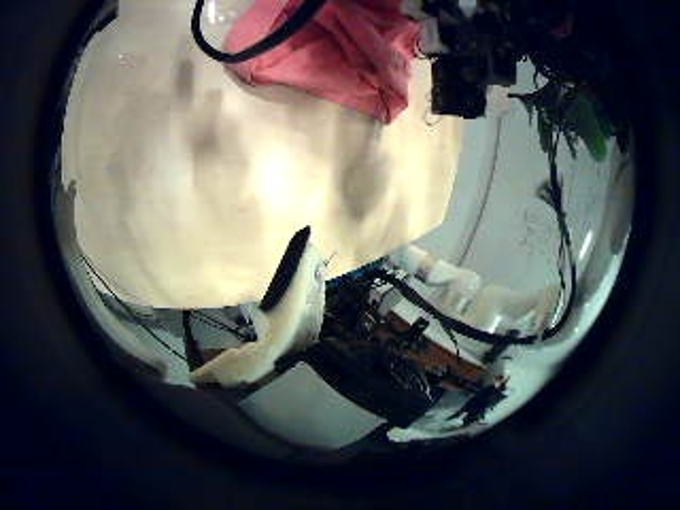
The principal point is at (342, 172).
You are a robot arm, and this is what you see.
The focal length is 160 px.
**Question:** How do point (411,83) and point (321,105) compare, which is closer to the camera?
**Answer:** Of point (411,83) and point (321,105), the lower depth value goes to point (321,105).

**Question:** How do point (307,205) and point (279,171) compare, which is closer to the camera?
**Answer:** Of point (307,205) and point (279,171), the lower depth value goes to point (279,171).

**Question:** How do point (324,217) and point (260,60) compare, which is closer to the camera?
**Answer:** Of point (324,217) and point (260,60), the lower depth value goes to point (260,60).

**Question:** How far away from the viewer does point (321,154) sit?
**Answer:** The depth of point (321,154) is 9.4 inches.

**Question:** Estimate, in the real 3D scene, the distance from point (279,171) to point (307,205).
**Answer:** From point (279,171) to point (307,205) it is 2.8 inches.

